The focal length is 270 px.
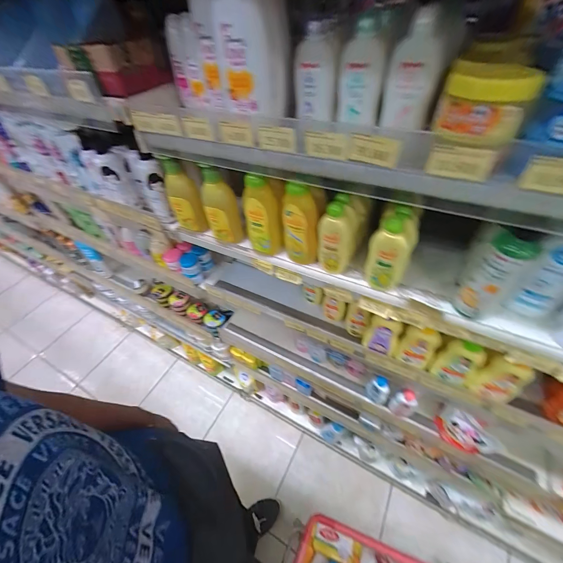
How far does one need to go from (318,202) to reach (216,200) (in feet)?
0.60

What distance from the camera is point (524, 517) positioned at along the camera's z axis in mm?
732

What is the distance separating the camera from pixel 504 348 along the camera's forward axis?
380 millimetres

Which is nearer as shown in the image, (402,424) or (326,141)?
(326,141)

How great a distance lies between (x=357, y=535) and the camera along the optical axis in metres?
0.46

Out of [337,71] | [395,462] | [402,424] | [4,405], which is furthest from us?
[395,462]

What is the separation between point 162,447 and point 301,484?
3.323 feet

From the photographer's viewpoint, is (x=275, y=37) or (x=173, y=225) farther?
(x=173, y=225)

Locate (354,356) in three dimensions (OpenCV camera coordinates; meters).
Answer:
(0.165, 0.171, 0.609)

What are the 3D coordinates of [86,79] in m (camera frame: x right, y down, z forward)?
(-0.301, -0.313, 0.415)

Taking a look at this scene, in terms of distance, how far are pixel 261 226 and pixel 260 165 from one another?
109 mm

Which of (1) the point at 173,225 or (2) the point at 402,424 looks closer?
(1) the point at 173,225

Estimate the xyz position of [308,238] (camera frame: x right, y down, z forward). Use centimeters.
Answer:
(4.6, -7.4, 45.6)

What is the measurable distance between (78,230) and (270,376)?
0.90m

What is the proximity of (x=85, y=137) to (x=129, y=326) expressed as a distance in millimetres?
1334

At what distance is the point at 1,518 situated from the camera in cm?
17.4

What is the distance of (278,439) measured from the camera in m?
1.29

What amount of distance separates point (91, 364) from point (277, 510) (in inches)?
55.30

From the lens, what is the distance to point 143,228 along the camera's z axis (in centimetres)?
64.9

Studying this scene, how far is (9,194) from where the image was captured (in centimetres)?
121.9

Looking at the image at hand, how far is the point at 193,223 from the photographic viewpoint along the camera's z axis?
573 mm

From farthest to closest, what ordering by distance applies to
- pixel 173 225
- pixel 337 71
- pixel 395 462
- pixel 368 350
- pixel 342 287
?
pixel 395 462, pixel 173 225, pixel 368 350, pixel 342 287, pixel 337 71

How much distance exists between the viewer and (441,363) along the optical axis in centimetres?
50.6
